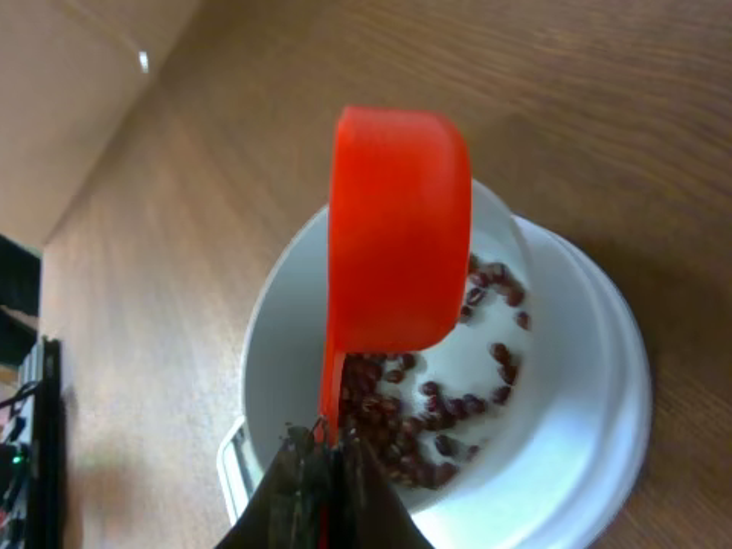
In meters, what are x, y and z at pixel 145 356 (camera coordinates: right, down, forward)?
(-0.203, 0.075, 0.443)

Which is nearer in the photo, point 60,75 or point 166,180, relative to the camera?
point 166,180

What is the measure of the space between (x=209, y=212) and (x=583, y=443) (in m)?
0.40

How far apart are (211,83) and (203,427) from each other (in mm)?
451

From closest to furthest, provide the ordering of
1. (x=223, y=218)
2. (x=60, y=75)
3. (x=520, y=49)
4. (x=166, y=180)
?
(x=520, y=49) → (x=223, y=218) → (x=166, y=180) → (x=60, y=75)

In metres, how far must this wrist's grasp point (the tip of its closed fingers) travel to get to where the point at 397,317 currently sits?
0.03

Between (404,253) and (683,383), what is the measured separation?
0.14 metres

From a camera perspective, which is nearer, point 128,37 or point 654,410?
point 654,410

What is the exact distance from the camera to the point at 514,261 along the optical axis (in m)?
0.18

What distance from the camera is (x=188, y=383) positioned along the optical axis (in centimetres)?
37.8

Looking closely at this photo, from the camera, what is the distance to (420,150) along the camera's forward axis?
0.343ft

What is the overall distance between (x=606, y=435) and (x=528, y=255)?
0.206 ft

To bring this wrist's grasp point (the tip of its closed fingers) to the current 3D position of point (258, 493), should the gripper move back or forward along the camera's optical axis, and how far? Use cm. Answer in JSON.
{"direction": "back", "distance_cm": 2.7}

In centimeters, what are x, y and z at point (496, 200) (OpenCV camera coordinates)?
(3.8, -2.2, 14.9)

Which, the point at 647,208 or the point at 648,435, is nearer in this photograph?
the point at 648,435

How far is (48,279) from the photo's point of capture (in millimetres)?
767

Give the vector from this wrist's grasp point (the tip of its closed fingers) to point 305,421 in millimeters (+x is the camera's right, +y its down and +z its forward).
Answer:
(-18, 24, 101)

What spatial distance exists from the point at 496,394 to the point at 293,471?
11.3 centimetres

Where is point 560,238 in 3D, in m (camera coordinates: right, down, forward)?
(0.079, -0.015, 0.206)

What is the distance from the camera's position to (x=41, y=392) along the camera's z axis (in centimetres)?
53.1

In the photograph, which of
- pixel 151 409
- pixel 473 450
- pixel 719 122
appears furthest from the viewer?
pixel 151 409

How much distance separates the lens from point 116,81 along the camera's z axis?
0.81m

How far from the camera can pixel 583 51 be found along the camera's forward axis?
0.26 meters

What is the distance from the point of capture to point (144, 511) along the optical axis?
35.2 centimetres

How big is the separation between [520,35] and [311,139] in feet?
0.57

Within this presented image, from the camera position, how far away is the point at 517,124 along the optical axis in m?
0.27

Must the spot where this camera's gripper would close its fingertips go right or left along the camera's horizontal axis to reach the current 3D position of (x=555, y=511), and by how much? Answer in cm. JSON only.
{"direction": "right", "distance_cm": 6.4}
